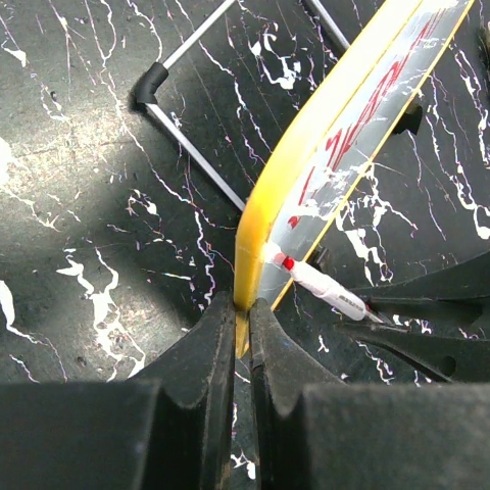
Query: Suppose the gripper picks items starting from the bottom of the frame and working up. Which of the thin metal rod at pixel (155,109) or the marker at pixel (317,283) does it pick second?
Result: the thin metal rod
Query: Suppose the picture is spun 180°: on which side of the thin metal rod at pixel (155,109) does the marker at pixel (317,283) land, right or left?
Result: left
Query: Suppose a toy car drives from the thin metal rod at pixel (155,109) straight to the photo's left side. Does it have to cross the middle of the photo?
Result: no
